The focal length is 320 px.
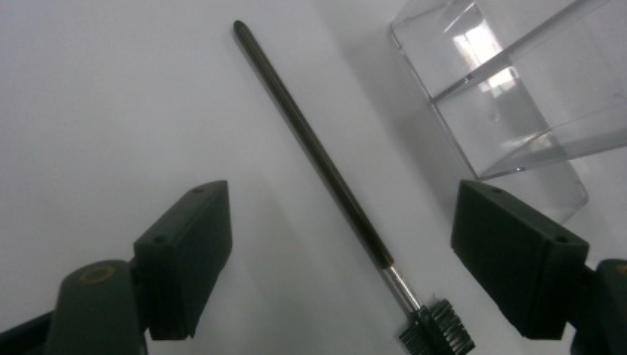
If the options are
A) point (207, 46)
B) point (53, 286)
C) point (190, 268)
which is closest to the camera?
point (190, 268)

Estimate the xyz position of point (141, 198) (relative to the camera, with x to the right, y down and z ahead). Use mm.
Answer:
(-60, 7, 112)

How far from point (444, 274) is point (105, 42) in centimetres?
16.1

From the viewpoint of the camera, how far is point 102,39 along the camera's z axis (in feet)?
0.383

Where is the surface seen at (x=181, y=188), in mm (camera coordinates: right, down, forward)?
(-47, 4, 115)

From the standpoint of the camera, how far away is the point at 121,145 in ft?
0.370

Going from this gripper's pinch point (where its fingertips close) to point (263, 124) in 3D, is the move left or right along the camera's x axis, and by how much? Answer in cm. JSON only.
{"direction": "left", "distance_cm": 2.8}

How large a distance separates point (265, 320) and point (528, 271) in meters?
0.085

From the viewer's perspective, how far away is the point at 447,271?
13.6 cm

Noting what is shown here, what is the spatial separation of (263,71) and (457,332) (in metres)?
0.128

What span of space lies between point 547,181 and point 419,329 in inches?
3.70

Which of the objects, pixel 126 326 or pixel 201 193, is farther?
pixel 201 193

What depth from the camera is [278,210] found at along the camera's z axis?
0.123 m

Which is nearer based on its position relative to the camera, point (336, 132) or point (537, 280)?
point (537, 280)

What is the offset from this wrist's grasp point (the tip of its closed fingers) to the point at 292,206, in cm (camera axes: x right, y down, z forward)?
(-1.7, 0.2, 1.2)

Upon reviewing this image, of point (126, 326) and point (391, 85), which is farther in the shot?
point (391, 85)

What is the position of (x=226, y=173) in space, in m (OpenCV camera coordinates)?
(-0.032, -0.002, 0.120)

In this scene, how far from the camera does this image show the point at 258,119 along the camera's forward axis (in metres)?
0.126

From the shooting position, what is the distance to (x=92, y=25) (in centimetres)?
11.6

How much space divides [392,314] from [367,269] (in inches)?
0.80

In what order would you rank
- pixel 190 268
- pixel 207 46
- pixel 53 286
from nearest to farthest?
pixel 190 268 → pixel 53 286 → pixel 207 46

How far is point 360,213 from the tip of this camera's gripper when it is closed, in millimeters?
18

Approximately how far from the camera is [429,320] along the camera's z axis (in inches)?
4.89

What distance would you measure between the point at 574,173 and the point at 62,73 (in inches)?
8.68

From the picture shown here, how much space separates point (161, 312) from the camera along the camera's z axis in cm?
6.4

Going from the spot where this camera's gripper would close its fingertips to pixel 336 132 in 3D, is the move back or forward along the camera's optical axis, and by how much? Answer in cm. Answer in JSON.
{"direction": "forward", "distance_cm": 2.2}

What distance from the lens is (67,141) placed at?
0.356 ft
